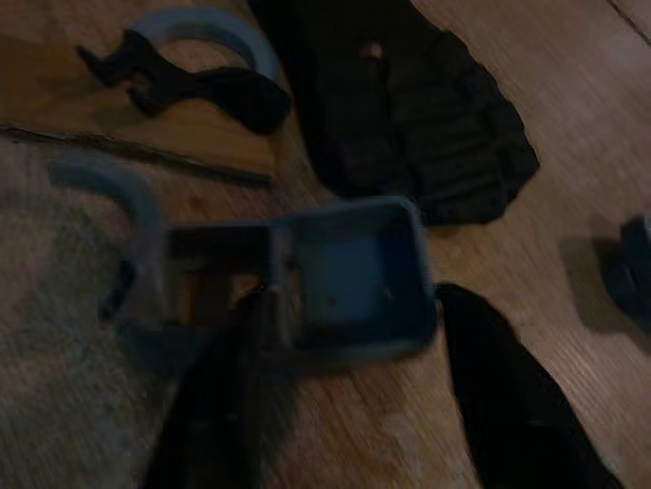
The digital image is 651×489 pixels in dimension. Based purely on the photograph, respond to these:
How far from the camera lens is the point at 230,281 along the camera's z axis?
149 mm

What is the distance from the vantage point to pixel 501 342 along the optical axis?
0.083 metres

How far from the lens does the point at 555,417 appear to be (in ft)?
0.221

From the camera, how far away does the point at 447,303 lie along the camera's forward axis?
0.343 ft

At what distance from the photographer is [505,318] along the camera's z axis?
0.306 feet
